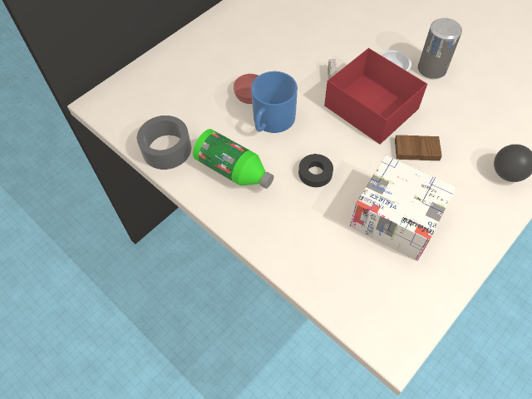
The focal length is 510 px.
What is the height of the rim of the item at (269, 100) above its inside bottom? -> 8.6 cm
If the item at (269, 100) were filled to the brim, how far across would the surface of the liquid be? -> 8.8 cm
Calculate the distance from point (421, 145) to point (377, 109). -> 13.6 cm
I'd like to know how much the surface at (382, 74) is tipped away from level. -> 90°
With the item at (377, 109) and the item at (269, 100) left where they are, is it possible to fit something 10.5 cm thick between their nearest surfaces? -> No
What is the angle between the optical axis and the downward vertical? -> 32°
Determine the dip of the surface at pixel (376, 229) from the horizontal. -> 90°
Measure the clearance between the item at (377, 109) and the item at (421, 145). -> 1.4 cm
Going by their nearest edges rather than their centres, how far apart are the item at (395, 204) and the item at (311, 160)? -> 8.0 cm
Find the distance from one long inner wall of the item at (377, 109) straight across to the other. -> 13.2 cm
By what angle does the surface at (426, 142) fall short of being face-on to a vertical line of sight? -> 0°
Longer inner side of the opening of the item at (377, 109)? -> 15.1 cm
